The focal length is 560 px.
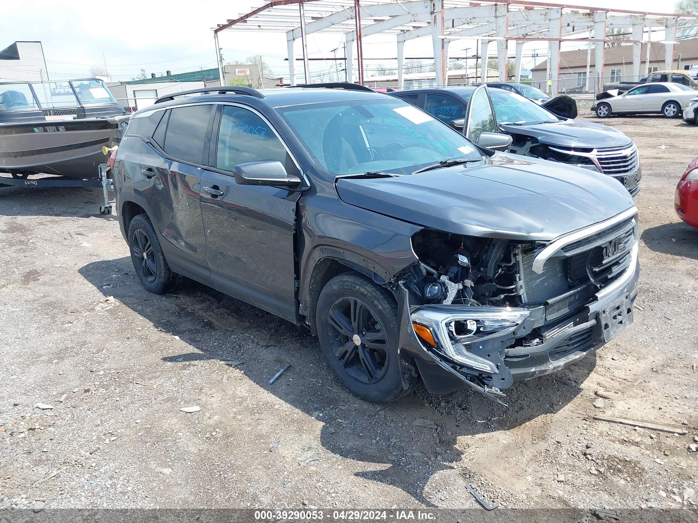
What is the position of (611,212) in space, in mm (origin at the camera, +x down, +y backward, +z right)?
(-304, -3430, 1614)

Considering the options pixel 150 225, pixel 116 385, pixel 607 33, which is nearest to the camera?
pixel 116 385

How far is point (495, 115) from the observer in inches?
258

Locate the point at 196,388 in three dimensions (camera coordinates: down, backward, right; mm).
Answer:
(912, -3996, -1093)

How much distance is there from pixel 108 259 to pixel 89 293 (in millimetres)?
1289

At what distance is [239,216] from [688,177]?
5.05 metres

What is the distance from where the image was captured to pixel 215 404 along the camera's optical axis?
377 cm

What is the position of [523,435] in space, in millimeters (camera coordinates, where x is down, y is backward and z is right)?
(1023, -3271, 1023)

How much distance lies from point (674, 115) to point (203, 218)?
76.7 ft

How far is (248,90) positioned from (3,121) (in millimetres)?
9147

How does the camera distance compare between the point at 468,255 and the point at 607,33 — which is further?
the point at 607,33

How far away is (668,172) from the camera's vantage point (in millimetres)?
10820

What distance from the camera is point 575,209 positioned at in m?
3.27

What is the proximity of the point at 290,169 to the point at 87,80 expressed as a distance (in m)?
10.7

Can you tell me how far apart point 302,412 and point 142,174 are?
312cm

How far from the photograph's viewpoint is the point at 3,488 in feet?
9.95

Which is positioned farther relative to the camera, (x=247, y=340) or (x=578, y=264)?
(x=247, y=340)

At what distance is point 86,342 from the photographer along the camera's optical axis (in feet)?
15.9

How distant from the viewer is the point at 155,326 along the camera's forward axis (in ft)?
16.8

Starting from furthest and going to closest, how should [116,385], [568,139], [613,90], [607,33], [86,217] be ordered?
[607,33]
[613,90]
[86,217]
[568,139]
[116,385]

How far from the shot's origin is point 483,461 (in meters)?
3.07

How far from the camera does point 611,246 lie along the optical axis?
11.3ft

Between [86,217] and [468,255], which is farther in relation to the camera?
[86,217]
